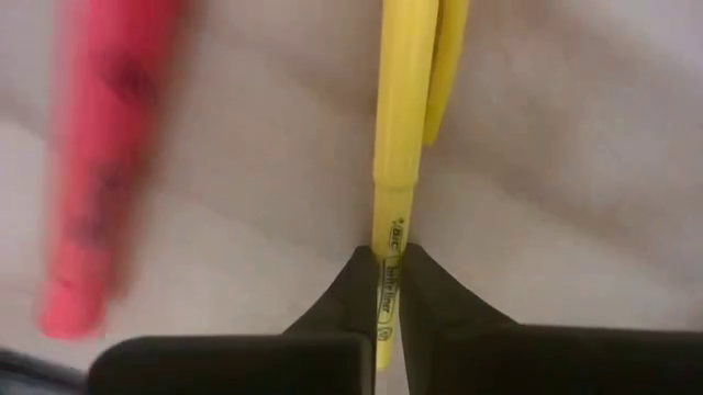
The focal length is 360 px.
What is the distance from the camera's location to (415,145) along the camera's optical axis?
0.270ft

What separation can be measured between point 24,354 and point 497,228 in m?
0.18

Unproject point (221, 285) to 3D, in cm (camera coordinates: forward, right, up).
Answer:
(12.0, -4.3, -2.9)

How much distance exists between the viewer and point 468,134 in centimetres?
9.3

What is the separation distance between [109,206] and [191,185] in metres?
0.02

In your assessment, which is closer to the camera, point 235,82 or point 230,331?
point 235,82

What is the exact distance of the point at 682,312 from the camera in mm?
117

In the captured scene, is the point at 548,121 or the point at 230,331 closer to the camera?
the point at 548,121

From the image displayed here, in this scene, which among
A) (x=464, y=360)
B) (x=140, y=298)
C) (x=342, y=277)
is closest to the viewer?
(x=464, y=360)

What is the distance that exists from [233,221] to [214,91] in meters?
0.04

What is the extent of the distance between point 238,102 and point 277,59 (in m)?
0.01

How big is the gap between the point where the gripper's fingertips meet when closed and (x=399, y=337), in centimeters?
3.0

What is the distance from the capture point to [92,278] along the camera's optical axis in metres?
0.10

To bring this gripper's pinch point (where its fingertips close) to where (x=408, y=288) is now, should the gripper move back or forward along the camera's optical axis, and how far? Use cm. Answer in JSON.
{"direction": "back", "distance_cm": 2.9}

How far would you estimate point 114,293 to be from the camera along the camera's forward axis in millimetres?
123

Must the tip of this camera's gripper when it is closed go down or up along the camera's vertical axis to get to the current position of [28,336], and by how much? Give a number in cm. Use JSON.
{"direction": "down", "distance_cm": 3.4}

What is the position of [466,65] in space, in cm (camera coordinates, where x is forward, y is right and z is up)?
(8.5, 2.8, 3.2)

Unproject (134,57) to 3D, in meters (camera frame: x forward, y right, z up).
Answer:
(0.080, -0.048, 0.032)

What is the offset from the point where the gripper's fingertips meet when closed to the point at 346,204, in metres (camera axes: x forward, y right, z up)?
(-0.006, -0.011, 0.017)

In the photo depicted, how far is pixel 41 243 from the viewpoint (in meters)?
0.11

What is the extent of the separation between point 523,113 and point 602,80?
0.02m

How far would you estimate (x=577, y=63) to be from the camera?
0.08 meters

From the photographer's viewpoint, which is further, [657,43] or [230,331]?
[230,331]

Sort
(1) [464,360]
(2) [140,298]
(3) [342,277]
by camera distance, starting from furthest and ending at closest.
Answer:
(2) [140,298] → (3) [342,277] → (1) [464,360]

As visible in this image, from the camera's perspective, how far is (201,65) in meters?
0.09

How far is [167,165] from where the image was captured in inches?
3.94

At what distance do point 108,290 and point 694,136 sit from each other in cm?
17.3
